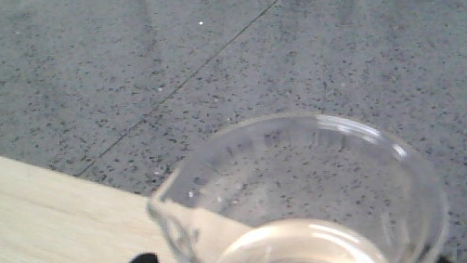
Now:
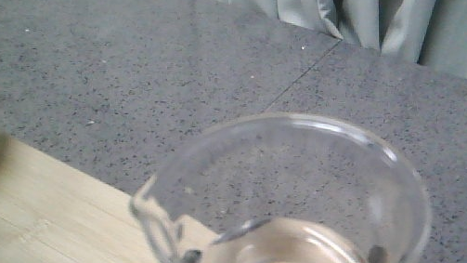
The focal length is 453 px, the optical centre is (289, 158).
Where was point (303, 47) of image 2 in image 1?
out of view
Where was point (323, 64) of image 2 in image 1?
[286, 0]
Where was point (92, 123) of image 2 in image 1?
out of view
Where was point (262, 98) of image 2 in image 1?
[214, 42]
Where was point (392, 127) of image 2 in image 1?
[378, 49]
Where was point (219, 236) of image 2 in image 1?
moved
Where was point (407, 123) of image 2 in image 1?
[395, 42]
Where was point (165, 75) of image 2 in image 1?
[94, 36]
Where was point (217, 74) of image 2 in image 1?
[158, 26]
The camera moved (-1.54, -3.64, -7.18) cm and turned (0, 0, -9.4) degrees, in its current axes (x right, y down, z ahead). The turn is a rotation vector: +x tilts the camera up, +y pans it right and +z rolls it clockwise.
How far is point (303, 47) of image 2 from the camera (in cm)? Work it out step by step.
Match in image 1: out of view, so can't triangulate
Depth ≈ 47.4 cm
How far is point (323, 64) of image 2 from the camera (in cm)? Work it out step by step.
Match in image 1: (286, 0)
Lens distortion: small
Without the rotation = (286, 0) rotated by (0, 0, 9.4) degrees = (312, 2)
Parallax in y = 2 - 64 = -62 px
Pixels from centre = 2 - 158 = -156 px
Depth = (focal length · move down - pixels from centre · move ahead) / parallax = (453 · (-3.64) - (-156) · (-7.18)) / (-62) = (-1648.92 - 1120.08) / (-62) = -2769 / (-62) = 44.7 cm
